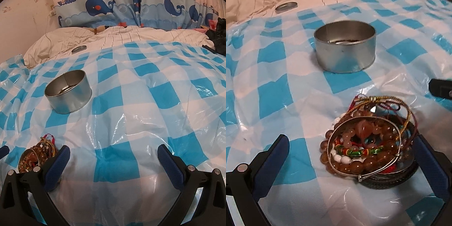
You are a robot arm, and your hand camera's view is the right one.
Q1. How wide does the round tin at x=345, y=46 measure (centimetres)? No need to be exact. Use a full sentence.
A1. Side to side, the width of the round tin at x=345, y=46 is about 9 centimetres.

Q2. Given the round tin at x=345, y=46 and the small dark dish at x=388, y=181, return the one closer to the camera. Use a full sentence.
A2. For the round tin at x=345, y=46 versus the small dark dish at x=388, y=181, closer to the camera is the small dark dish.

Q3. Depth of the small lid at x=286, y=6 from the viewer (centimetres)? No need to be exact. Use a full sentence.
A3. In this image, the depth of the small lid at x=286, y=6 is roughly 55 centimetres.

Q4. How far is the checked plastic sheet at x=227, y=85 from me, looking through this camera (centimetres)? No need to be exact. Use a full sentence.
A4. The checked plastic sheet at x=227, y=85 appears at a camera distance of 19 centimetres.

